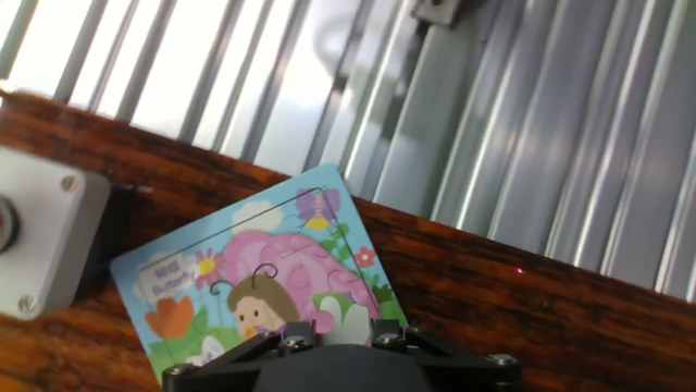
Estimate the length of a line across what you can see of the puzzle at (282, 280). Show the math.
Real size ≈ 14.8 cm
Edges: (142, 343), (370, 242)
Size in the image = √((370 − 142)² + (343 − 242)²) = 249 px
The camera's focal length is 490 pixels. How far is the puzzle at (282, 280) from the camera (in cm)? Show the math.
Depth = focal length × real size / size in the image = 490 × 14.8 / 249 = 29.1 cm
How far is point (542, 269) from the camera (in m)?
0.316
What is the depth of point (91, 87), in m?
0.308
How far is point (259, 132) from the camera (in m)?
0.313
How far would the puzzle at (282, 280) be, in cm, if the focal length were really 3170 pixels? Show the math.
Depth = focal length × real size / size in the image = 3170 × 14.8 / 249 = 188.4 cm
